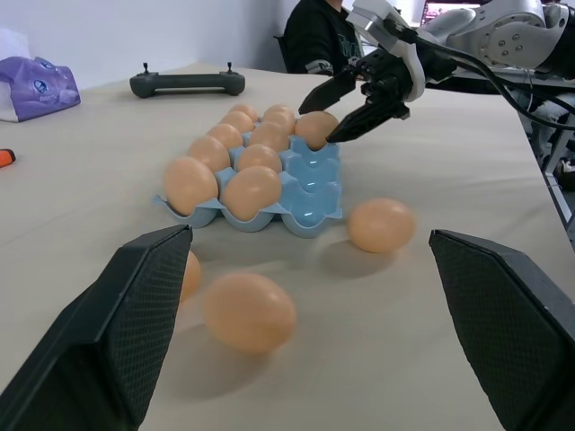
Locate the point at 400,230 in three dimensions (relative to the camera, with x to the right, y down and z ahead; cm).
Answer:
(7.8, 1.0, 24.0)

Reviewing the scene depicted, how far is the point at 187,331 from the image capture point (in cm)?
18.5

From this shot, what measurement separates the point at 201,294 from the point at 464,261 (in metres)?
0.16

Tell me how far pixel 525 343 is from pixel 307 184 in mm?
258

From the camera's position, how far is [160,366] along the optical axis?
3.12 inches

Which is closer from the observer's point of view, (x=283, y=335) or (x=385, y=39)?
(x=283, y=335)

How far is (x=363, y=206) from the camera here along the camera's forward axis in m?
0.25

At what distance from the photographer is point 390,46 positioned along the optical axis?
315 mm

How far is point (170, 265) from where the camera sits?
0.281ft

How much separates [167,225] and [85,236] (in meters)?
0.06

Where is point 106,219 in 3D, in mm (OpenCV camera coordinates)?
(-147, 3, 290)

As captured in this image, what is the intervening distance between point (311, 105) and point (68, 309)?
1.275 feet

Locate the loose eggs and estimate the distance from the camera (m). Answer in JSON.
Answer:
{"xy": [250, 311], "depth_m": 0.164}

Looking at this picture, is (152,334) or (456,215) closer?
(152,334)

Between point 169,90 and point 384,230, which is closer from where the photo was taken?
point 384,230

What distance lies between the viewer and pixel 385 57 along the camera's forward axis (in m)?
0.34

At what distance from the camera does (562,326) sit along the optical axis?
5.7 centimetres

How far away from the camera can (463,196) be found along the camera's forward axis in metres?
0.33
